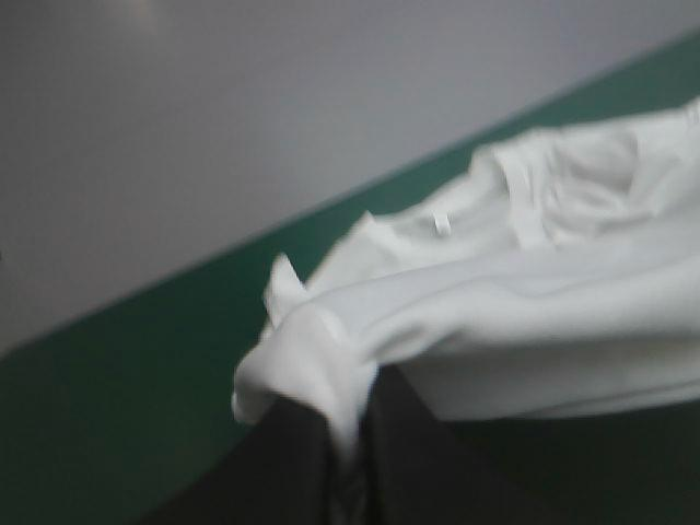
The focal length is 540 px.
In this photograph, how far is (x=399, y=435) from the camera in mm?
79

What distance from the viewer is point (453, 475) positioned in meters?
0.07

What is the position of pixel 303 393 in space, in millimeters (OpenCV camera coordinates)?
(-7, 27, 91)

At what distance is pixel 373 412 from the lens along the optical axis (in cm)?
8.7

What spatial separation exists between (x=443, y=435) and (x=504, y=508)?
0.02m

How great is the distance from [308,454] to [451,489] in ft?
0.07

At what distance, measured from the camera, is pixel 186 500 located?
0.207 ft

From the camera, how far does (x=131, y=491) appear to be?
0.51 m

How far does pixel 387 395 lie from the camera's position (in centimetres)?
9.0

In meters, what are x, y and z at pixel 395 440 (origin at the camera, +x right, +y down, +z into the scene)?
(0.007, 0.029, 0.077)

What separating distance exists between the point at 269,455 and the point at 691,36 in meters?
0.79

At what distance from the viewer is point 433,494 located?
64 mm

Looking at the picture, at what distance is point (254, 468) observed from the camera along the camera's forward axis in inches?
2.78

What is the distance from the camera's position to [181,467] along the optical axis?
51.5 centimetres

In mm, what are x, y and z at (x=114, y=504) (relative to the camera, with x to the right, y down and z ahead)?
(-215, 250, 508)
